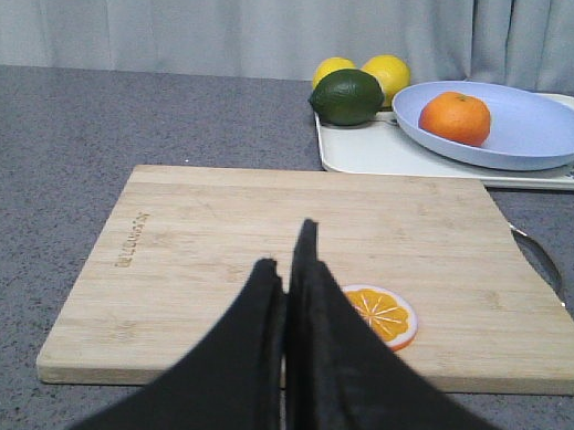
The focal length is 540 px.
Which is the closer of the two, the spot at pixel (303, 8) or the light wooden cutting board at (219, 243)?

The light wooden cutting board at (219, 243)

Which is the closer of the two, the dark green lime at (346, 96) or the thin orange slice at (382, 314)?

The thin orange slice

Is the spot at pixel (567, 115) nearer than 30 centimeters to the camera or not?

No

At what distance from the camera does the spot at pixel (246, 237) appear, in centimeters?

Approx. 42 centimeters

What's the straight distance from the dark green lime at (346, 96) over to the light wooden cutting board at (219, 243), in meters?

Approx. 0.28 meters

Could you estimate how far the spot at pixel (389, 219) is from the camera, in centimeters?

Approx. 45 centimeters

